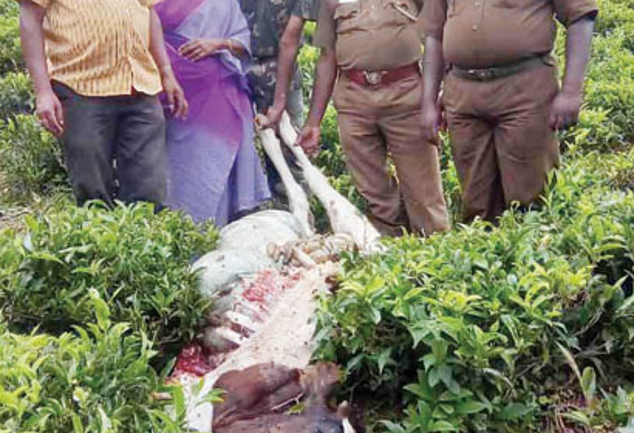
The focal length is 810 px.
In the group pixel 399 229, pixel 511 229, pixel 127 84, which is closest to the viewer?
pixel 511 229

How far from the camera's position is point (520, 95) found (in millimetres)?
3764

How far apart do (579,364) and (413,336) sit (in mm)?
684

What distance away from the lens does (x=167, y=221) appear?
358 centimetres

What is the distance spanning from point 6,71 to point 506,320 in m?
6.46

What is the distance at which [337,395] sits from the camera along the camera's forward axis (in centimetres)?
286

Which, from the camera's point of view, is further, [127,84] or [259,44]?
[259,44]

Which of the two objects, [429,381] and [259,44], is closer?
[429,381]

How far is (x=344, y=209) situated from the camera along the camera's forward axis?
4.44 m

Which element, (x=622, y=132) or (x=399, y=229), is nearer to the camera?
(x=399, y=229)

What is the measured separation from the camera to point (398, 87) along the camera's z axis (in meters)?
4.33

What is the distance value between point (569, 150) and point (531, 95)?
85.7 inches

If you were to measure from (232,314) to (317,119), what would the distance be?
1.59 m

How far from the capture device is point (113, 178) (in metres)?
4.13

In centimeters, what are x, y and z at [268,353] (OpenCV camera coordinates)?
(-18, 52, 311)

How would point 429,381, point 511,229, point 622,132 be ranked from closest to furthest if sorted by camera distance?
1. point 429,381
2. point 511,229
3. point 622,132

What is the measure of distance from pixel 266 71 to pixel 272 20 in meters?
0.33

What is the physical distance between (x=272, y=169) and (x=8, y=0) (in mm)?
6568

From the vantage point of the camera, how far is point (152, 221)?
3541 mm

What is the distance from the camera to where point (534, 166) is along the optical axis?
391 cm

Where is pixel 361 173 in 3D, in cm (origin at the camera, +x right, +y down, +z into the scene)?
(25, -24, 460)

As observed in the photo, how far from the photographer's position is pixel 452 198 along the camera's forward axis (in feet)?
17.2

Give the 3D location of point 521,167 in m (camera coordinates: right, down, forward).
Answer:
(0.99, -0.24, 3.92)
